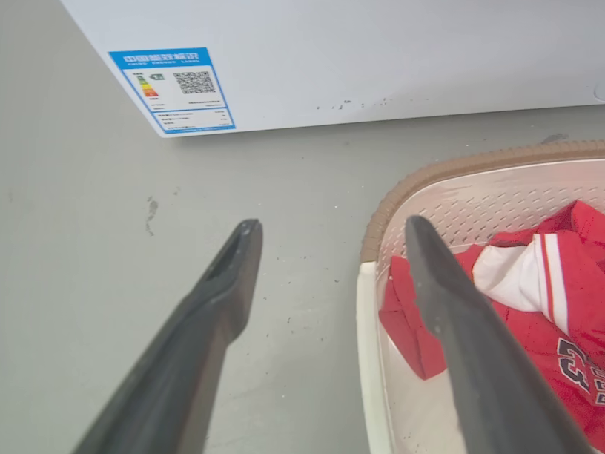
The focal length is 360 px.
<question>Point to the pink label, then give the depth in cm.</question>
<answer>This photo doesn't show any pink label.</answer>
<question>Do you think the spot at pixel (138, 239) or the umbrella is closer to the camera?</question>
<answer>This photo doesn't show any umbrella.</answer>
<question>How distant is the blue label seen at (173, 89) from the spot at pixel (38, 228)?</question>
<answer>21.3 centimeters</answer>
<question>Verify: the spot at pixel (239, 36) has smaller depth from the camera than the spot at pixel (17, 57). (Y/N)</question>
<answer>Y</answer>
